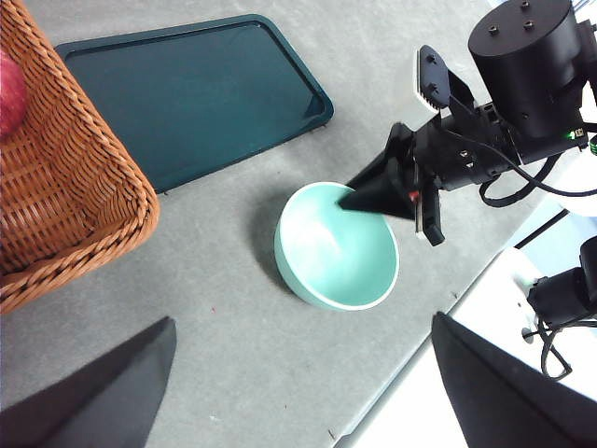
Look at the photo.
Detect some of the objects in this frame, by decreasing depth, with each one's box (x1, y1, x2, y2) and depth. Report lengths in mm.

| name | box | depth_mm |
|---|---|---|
| mint green bowl | [274, 182, 398, 311] | 430 |
| dark green tray | [56, 15, 333, 192] | 423 |
| brown wicker basket | [0, 0, 159, 313] | 328 |
| red apple | [0, 49, 27, 138] | 282 |

